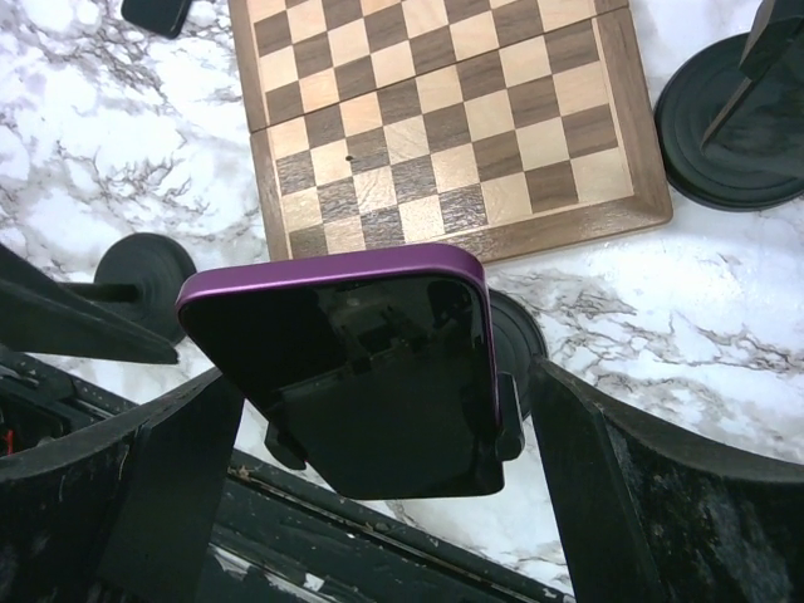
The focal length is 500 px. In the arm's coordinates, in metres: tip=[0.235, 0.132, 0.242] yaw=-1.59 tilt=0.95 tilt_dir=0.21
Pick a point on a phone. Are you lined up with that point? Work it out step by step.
Phone: pixel (361, 352)
Going straight down, the gripper lands at: (385, 369)
Gap right in the image ≈ 0.002 m
Gap up in the image ≈ 0.007 m
Image right, in the arm's axes = (cos(yaw), sin(yaw)) = (cos(-1.59), sin(-1.59)) = (-0.019, -1.000)
Image up, in the arm's axes = (-sin(yaw), cos(yaw)) = (1.000, -0.019)
Move = gap right × image right + gap up × image up = 0.002 × (-0.019, -1.000) + 0.007 × (1.000, -0.019) = (0.007, -0.002) m
Goal = tip + move = (0.235, 0.132) + (0.007, -0.002) = (0.242, 0.130) m
Length of the move = √(0.007² + (-0.002)²) = 0.007 m
Lined up (within 0.02 m)? 0.007 < 0.02, so yes
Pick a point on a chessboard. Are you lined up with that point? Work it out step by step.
Chessboard: pixel (484, 126)
Going straight down, the gripper lands at: (385, 369)
Gap right in the image ≈ 0.004 m
Gap up in the image ≈ 0.151 m
Image right, in the arm's axes = (cos(yaw), sin(yaw)) = (cos(-1.59), sin(-1.59)) = (-0.019, -1.000)
Image up, in the arm's axes = (-sin(yaw), cos(yaw)) = (1.000, -0.019)
Move = gap right × image right + gap up × image up = 0.004 × (-0.019, -1.000) + 0.151 × (1.000, -0.019) = (0.151, -0.007) m
Goal = tip + move = (0.235, 0.132) + (0.151, -0.007) = (0.386, 0.125) m
Length of the move = √(0.151² + (-0.007)²) = 0.151 m
Lined up (within 0.02 m)? 0.151 ≥ 0.02, so no
